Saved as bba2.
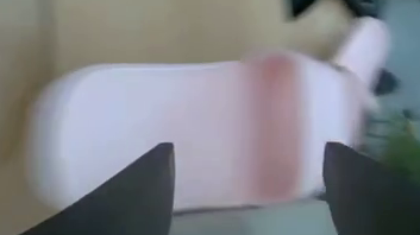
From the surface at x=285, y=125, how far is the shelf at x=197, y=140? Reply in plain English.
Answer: About 5.6 centimeters.
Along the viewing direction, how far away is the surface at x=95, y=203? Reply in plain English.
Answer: 7.0 centimeters or so.
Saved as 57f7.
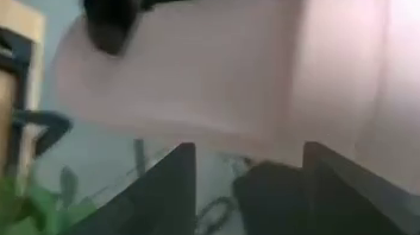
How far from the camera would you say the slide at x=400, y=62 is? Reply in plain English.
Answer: Roughly 10.9 centimeters.
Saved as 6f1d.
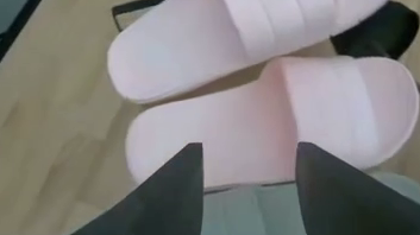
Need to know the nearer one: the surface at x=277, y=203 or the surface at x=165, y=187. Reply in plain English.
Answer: The surface at x=165, y=187 is closer.
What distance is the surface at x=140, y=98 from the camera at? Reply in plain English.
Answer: Around 34.0 centimeters.
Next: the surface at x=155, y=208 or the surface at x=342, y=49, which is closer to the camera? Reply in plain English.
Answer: I'd say the surface at x=155, y=208.
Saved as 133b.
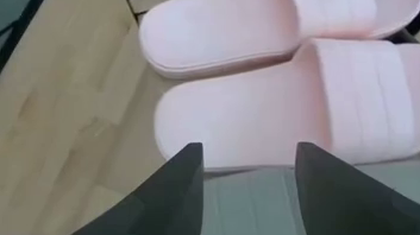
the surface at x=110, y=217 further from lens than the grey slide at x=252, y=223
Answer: No
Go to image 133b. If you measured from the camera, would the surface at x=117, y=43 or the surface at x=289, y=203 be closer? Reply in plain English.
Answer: That would be the surface at x=289, y=203.
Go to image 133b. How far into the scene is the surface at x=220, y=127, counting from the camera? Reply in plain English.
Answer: Its depth is about 30.8 centimeters.
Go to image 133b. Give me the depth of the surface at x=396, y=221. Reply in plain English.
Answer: Looks like 6.4 centimeters.
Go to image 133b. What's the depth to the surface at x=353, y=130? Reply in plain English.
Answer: It's about 27.5 centimeters away.
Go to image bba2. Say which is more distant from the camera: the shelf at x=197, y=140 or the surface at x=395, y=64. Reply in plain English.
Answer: Farther: the surface at x=395, y=64
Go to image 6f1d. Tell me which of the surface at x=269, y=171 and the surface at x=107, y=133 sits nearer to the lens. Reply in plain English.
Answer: That would be the surface at x=269, y=171.
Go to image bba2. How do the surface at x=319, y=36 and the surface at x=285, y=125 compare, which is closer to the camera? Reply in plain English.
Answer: I'd say the surface at x=285, y=125.
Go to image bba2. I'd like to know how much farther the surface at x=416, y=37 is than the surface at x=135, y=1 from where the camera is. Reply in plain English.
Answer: That's about 260.9 centimeters.
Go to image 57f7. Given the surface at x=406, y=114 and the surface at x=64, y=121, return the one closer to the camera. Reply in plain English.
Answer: The surface at x=406, y=114, I think.
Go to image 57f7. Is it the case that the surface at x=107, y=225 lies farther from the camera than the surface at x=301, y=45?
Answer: No
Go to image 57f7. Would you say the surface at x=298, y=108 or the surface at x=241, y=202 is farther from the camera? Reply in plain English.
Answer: The surface at x=241, y=202 is further.
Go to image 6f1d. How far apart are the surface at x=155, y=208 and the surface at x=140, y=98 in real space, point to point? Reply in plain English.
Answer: roughly 27.9 centimeters
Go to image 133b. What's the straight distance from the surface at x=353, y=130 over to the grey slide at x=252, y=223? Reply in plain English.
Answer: Best guess: 9.8 centimeters.
